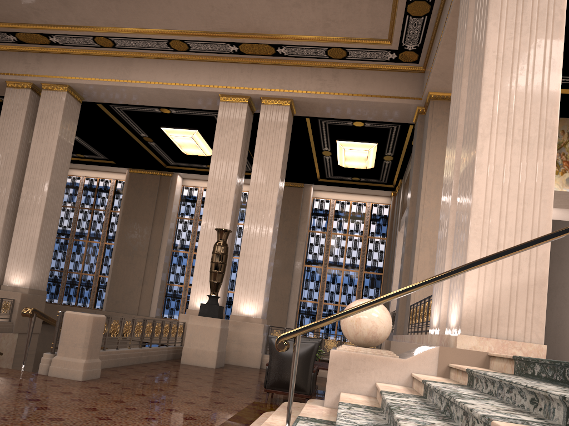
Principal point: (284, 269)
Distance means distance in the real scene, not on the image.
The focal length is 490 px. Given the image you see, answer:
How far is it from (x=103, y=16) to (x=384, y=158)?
8.58m

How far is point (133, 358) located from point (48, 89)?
828 centimetres

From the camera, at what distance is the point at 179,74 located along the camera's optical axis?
12.0 m

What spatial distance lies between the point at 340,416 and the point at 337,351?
1.40 meters

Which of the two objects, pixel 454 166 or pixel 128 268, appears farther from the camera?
pixel 128 268

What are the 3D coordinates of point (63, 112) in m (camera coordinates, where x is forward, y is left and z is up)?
(12.49, 5.63, 4.01)

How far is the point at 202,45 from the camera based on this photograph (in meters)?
11.5

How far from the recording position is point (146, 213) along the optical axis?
18984 millimetres

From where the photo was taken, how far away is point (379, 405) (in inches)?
149

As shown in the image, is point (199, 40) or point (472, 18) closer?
point (472, 18)

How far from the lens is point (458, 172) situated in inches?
219

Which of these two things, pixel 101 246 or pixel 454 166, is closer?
pixel 454 166

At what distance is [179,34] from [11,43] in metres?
4.79

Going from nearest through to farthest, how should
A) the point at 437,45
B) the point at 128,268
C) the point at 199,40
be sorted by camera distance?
the point at 437,45, the point at 199,40, the point at 128,268

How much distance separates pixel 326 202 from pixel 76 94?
9.45 m

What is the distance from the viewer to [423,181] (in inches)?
406

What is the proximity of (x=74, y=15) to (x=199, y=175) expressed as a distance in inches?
328

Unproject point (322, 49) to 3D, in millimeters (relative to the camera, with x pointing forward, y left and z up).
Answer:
(10986, -854, 4946)

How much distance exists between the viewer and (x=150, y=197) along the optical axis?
1905 centimetres

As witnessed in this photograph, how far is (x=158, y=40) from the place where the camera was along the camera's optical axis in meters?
11.5

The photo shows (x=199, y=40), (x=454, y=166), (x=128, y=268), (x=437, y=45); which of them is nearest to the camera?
(x=454, y=166)

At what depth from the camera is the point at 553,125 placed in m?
4.47

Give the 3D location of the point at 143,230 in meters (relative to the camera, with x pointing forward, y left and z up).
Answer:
(18.90, 5.46, 1.49)
